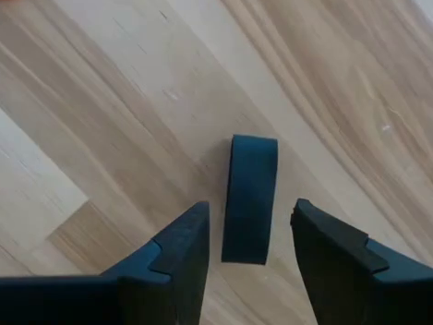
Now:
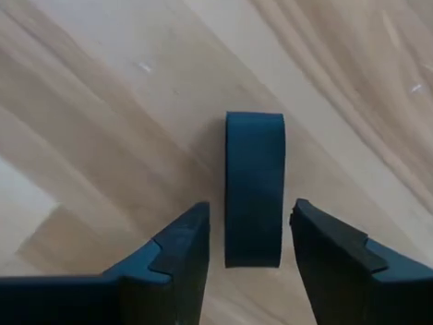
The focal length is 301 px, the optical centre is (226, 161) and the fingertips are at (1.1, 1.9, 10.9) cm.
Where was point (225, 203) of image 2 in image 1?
[226, 207]
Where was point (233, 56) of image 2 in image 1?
[242, 92]
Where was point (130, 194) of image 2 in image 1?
[147, 195]
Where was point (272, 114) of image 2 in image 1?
[269, 138]
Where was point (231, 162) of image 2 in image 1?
[233, 175]
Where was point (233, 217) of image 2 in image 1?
[230, 216]
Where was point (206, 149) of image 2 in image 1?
[213, 162]
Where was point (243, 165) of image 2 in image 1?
[242, 178]
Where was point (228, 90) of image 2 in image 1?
[236, 118]
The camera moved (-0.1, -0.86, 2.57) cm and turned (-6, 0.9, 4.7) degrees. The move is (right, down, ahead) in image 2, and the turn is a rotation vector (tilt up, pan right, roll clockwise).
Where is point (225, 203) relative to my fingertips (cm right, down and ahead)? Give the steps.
In image 1: (226, 207)
Lens distortion: small
Corrected for the turn = (226, 207) rotated by (6, -0.9, -4.7) degrees = (224, 175)
Shift in y = 175 − 203 = -28 px
Pixels from centre = 175 − 161 = 14 px
Depth = (focal length × move down − pixels from centre × move ahead) ÷ shift = (301 × (-0.86) − 14 × 2.57) ÷ (-28) = (-258.86 − 35.98) ÷ (-28) = -294.84 ÷ (-28) = 10.5 cm
Right of the camera = (x − centre x) × depth ÷ focal length = (225 − 226) × 10.5 ÷ 301 = 0.0 cm
Down from the camera = (y − centre y) × depth ÷ focal length = (203 − 161) × 10.5 ÷ 301 = 1.5 cm
From the fingertips = (right, down, depth) − fingertips = (0.0, 1.5, 10.5) − (1.1, 1.9, 10.9) = (-1.1, -0.4, -0.4) cm
Would the fingertips close on that exact spot? yes
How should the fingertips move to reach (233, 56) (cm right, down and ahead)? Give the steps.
In image 1: (242, 92)
Lens distortion: small
Corrected for the turn = (242, 92) rotated by (6, -0.9, -4.7) degrees = (230, 57)
Shift in x = 230 − 233 = -3 px, too small to triangulate
Depth ≈ 10.3 cm
Right of the camera = (x − centre x) × depth ÷ focal length = (233 − 226) × 10.3 ÷ 301 = 0.2 cm
Down from the camera = (y − centre y) × depth ÷ focal length = (56 − 161) × 10.3 ÷ 301 = -3.6 cm
From the fingertips = (right, down, depth) − fingertips = (0.2, -3.6, 10.3) − (1.1, 1.9, 10.9) = (-0.9, -5.5, -0.6) cm
Would the fingertips close on that exact spot? no
